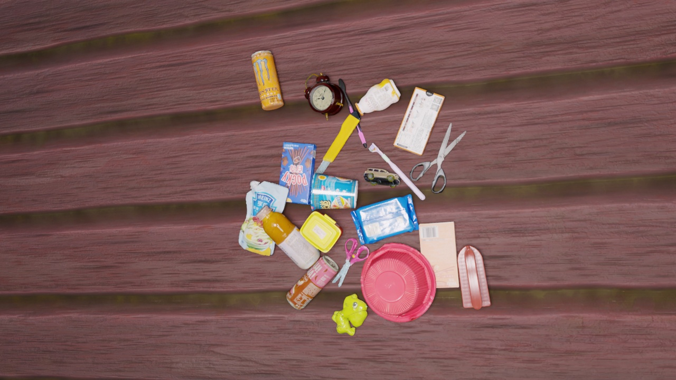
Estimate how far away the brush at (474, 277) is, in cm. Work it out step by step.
Edge pixels: (467, 245), (477, 309)
Real span parallel to the image plane ≈ 15.1 cm
Span in pixels = √((477 − 467)² + (309 − 245)²) = 65 px
Focal length ≈ 480 px
Depth = focal length × real span ÷ span in pixels = 480 × 15.1 ÷ 65 = 111.5 cm
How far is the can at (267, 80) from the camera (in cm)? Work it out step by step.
Edge pixels: (260, 50), (273, 109)
Real span parallel to the image plane ≈ 15.8 cm
Span in pixels = √((273 − 260)² + (109 − 50)²) = 60 px
Depth = focal length × real span ÷ span in pixels = 480 × 15.8 ÷ 60 = 126.4 cm
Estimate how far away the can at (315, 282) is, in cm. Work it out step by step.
Edge pixels: (333, 260), (290, 305)
Real span parallel to the image plane ≈ 15.8 cm
Span in pixels = √((333 − 290)² + (305 − 260)²) = 62 px
Depth = focal length × real span ÷ span in pixels = 480 × 15.8 ÷ 62 = 122.3 cm
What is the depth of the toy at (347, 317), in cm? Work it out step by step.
Edge pixels: (363, 301), (338, 333)
Real span parallel to the image plane ≈ 10.3 cm
Span in pixels = √((363 − 338)² + (333 − 301)²) = 41 px
Depth = focal length × real span ÷ span in pixels = 480 × 10.3 ÷ 41 = 120.6 cm
